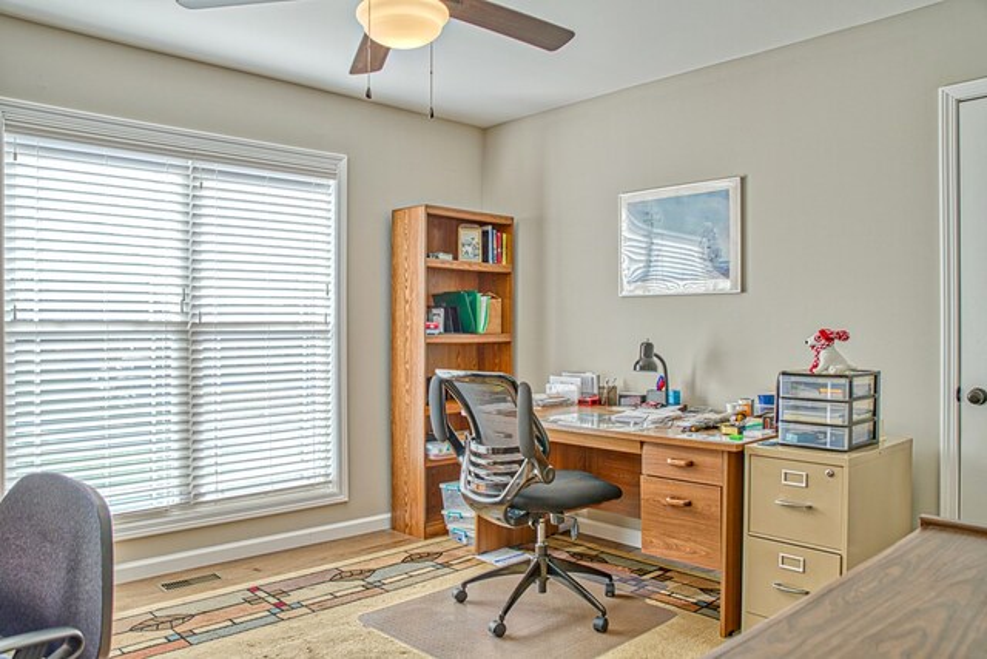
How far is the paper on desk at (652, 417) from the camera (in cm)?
347.8
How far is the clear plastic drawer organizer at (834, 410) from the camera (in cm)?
279.9
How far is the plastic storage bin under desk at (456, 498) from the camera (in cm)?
422.7
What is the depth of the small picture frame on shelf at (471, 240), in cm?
458.2
